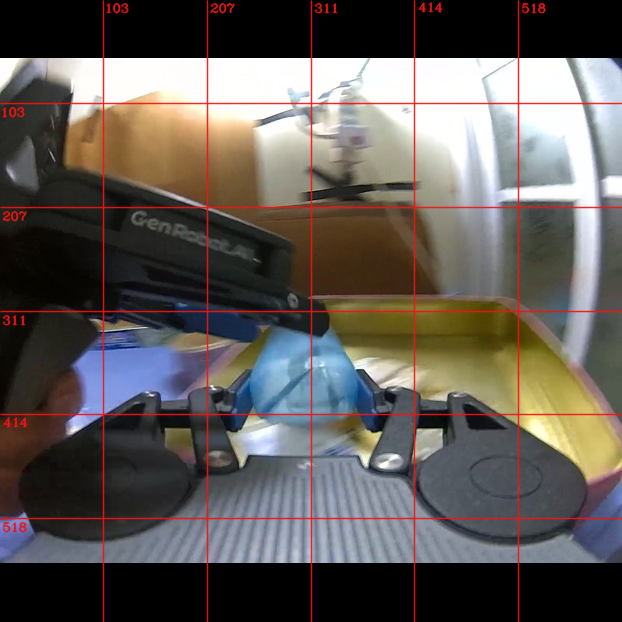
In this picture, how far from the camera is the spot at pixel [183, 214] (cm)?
7.0
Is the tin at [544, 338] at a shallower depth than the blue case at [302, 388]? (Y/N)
N.
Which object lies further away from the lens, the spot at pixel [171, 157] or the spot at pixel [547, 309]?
spot at pixel [171, 157]
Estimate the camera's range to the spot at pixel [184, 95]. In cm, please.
44.8
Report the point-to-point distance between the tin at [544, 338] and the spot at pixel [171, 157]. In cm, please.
66.6
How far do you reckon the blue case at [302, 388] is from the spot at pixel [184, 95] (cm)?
63.1
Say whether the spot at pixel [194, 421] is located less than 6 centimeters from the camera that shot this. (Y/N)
N.
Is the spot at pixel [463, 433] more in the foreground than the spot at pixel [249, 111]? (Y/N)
Y.
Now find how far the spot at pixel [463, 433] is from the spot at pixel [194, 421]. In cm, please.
7.3
